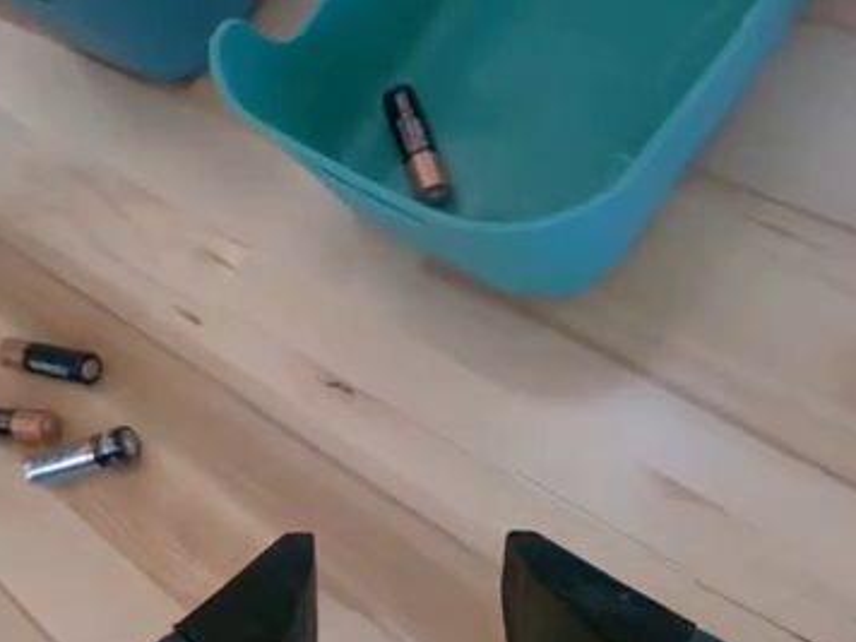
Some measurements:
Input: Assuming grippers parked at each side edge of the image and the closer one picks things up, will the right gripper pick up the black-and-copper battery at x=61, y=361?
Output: no
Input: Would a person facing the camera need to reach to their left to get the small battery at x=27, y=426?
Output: no
